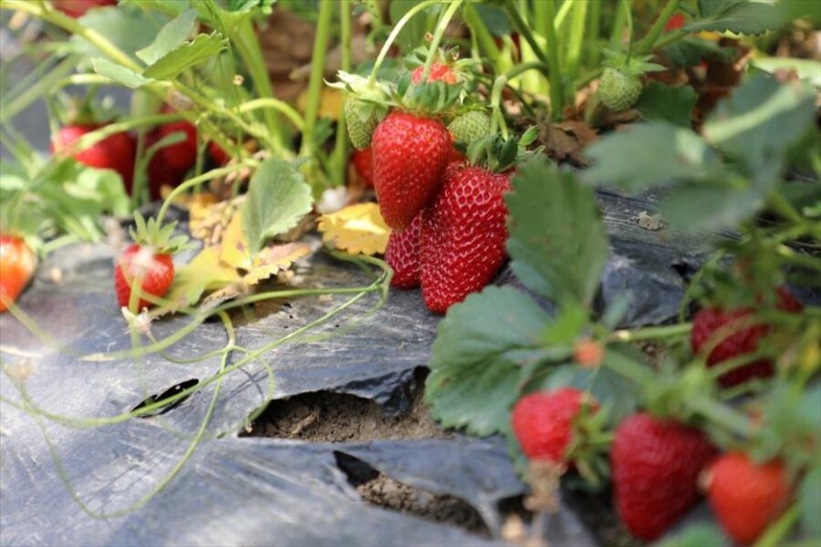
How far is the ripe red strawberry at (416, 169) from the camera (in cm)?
53.1
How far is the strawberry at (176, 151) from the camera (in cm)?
75.4
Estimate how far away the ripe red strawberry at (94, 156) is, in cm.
74.3
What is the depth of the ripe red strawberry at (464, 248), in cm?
53.9
